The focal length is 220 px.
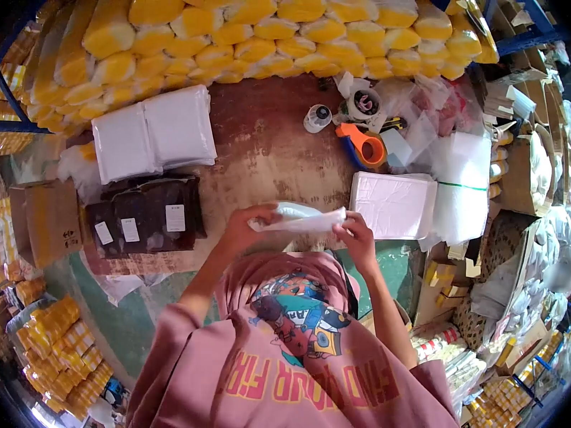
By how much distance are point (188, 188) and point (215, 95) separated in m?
0.29

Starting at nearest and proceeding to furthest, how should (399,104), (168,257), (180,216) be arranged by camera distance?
(180,216), (399,104), (168,257)

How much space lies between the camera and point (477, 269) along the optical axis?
1.10 meters

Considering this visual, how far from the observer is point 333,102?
60.1 cm

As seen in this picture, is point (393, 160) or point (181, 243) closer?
point (181, 243)

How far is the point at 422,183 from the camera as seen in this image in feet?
1.92

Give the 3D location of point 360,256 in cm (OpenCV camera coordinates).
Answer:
(15.3, 8.8, 42.5)

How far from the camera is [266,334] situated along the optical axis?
11.76 inches

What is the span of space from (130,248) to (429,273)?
1.84 meters

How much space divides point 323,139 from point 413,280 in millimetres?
1480

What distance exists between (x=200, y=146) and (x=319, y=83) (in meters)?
0.40

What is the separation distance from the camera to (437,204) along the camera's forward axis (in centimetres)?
59.9

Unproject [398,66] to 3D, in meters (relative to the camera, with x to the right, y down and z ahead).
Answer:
(0.316, -0.410, 0.451)

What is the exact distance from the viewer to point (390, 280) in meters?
1.55

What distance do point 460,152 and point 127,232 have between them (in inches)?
40.01

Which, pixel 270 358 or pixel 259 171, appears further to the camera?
pixel 259 171

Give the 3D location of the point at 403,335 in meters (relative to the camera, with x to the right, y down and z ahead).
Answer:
(0.232, 0.240, 0.339)

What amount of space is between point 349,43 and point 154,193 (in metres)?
0.60

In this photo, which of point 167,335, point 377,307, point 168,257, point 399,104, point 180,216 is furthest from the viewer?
point 168,257

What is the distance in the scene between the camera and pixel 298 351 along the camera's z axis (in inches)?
10.08

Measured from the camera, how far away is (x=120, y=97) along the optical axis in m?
0.38

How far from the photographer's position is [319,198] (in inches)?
25.83

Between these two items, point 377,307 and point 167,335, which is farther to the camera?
point 377,307
